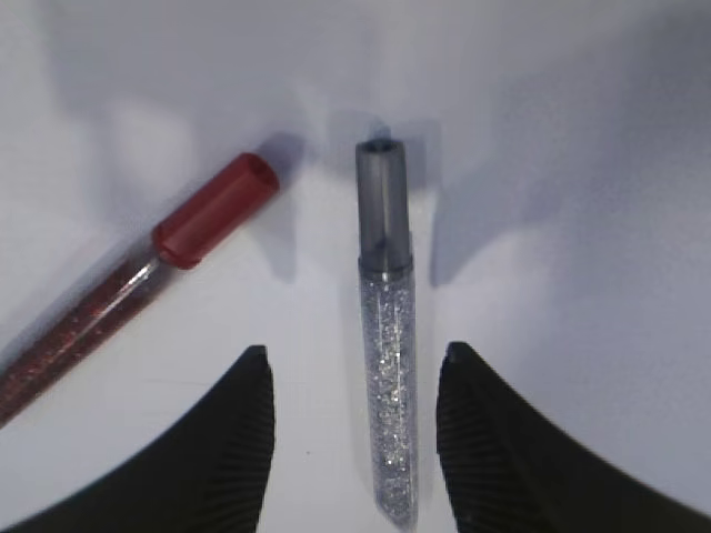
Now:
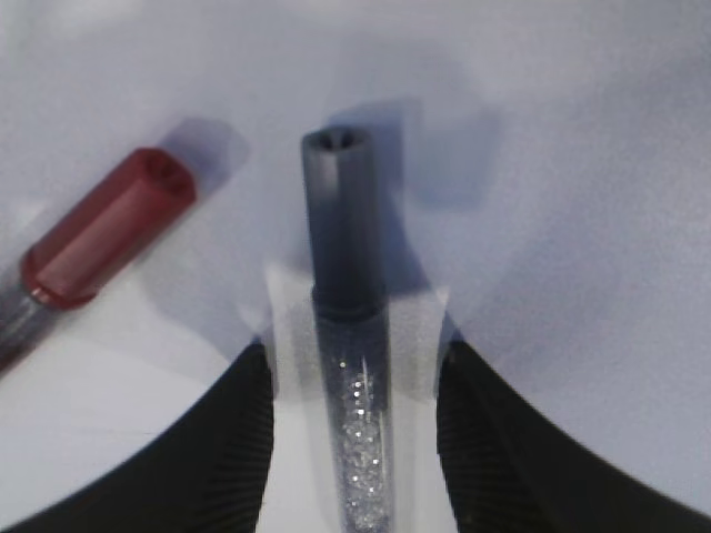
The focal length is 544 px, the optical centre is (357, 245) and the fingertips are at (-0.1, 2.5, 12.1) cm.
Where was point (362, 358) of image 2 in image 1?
[394, 310]
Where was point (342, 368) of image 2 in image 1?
[379, 319]
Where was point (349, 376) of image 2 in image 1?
[384, 326]
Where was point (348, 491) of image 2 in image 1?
[381, 429]
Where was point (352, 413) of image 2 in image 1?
[386, 357]
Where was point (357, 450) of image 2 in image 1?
[389, 389]
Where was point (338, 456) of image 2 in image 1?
[373, 397]
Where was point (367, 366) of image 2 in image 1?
[398, 317]
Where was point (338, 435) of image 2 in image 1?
[374, 377]
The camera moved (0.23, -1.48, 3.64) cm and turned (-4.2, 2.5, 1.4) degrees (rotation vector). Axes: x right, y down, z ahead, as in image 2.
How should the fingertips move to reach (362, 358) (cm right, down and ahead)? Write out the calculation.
Same point in image 1: (394, 310)
Lens distortion: small
Without the rotation = (394, 310) rotated by (4.2, -2.5, -1.4) degrees = (371, 269)
Disparity in y = 269 - 358 = -89 px
Pixels from centre = 269 - 245 = 24 px
Depth = (focal length * move down - pixels from centre * move ahead) / disparity = (544 * (-1.48) - 24 * 3.64) / (-89) = (-805.12 - 87.36) / (-89) = -892.48 / (-89) = 10.0 cm
Right of the camera = (x - centre x) * depth / focal length = (362 - 357) * 10.0 / 544 = 0.1 cm
Down from the camera = (y - centre y) * depth / focal length = (358 - 245) * 10.0 / 544 = 2.1 cm
Offset = (right, down, depth) - fingertips = (0.1, 2.1, 10.0) - (-0.1, 2.5, 12.1) = (0.2, -0.4, -2.1) cm
Would closing now pinch that exact spot? maybe
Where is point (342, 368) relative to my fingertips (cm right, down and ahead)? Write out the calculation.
Same point in image 1: (379, 319)
Lens distortion: small
Without the rotation = (379, 319) rotated by (4.2, -2.5, -1.4) degrees = (356, 278)
Disparity in y = 278 - 368 = -90 px
Pixels from centre = 278 - 245 = 33 px
Depth = (focal length * move down - pixels from centre * move ahead) / disparity = (544 * (-1.48) - 33 * 3.64) / (-90) = (-805.12 - 120.12) / (-90) = -925.24 / (-90) = 10.3 cm
Right of the camera = (x - centre x) * depth / focal length = (342 - 357) * 10.3 / 544 = -0.3 cm
Down from the camera = (y - centre y) * depth / focal length = (368 - 245) * 10.3 / 544 = 2.3 cm
Offset = (right, down, depth) - fingertips = (-0.3, 2.3, 10.3) - (-0.1, 2.5, 12.1) = (-0.2, -0.2, -1.8) cm
Would closing now pinch that exact spot? yes
